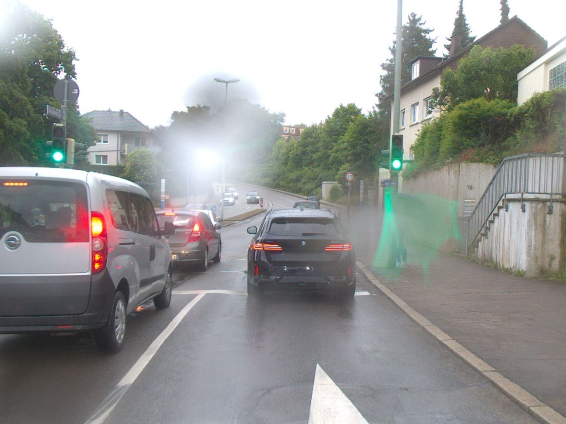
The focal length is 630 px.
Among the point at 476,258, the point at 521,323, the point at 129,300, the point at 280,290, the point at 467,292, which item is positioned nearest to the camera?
the point at 129,300

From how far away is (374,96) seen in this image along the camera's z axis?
214 ft

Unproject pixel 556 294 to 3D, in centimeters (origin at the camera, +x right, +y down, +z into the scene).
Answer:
(469, 136, 1055)

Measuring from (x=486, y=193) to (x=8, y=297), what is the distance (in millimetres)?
12759

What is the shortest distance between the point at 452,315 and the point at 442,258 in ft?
30.8

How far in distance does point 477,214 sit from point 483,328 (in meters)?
9.53

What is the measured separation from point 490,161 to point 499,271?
17.8 ft

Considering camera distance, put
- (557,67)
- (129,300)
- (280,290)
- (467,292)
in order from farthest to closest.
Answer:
(557,67), (467,292), (280,290), (129,300)

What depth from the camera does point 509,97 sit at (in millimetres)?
23141

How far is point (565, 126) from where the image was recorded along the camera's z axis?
49.4ft

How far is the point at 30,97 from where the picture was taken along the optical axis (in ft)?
184

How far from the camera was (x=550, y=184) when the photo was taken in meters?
15.0

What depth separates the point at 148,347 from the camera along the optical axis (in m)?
6.72

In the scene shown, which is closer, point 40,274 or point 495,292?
point 40,274

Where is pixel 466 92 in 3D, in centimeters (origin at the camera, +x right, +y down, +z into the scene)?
(710, -439, 2390)

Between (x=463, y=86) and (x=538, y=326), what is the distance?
663 inches

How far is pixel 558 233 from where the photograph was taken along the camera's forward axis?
13117mm

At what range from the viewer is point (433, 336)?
24.6 ft

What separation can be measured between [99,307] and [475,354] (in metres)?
3.82

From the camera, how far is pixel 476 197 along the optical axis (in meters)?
18.6

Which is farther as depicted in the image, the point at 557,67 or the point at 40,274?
the point at 557,67

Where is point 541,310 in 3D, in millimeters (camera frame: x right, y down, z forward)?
(3882, 1407, 9258)

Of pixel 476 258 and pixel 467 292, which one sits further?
pixel 476 258
